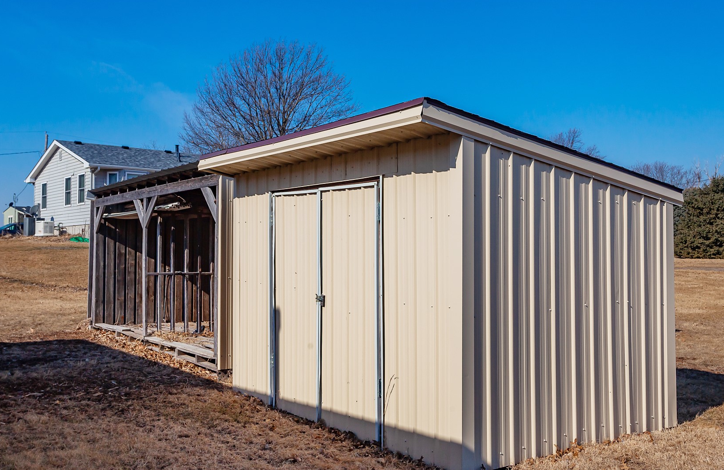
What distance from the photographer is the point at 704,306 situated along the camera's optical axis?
14865 mm

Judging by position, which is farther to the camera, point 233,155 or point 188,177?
point 188,177

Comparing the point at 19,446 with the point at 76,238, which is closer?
the point at 19,446

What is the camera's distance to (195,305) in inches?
474

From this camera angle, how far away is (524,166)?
4619 mm

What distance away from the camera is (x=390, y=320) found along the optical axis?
475cm

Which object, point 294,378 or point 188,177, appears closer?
point 294,378

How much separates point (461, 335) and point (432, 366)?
383 millimetres

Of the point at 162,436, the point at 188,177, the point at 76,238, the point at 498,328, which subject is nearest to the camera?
the point at 498,328

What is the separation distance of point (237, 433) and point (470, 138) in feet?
10.3

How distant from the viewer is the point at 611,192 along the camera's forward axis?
532cm

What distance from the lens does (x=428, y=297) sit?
4410 millimetres

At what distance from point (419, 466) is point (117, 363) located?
5.55 meters

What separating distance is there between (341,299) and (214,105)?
20.0 meters

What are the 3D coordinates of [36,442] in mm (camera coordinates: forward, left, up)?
(4857, 2540, -1620)

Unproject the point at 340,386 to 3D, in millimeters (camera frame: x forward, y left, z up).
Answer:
(5250, 185, -1282)

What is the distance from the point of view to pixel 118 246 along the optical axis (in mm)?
11960

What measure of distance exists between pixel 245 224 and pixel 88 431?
7.99 feet

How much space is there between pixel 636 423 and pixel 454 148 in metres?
3.16

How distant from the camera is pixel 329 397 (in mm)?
5378

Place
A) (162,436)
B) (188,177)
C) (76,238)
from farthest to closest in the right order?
(76,238), (188,177), (162,436)

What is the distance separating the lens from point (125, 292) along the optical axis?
1205 cm

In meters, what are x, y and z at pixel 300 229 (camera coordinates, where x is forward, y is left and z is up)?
(5.73, 0.57, 0.05)
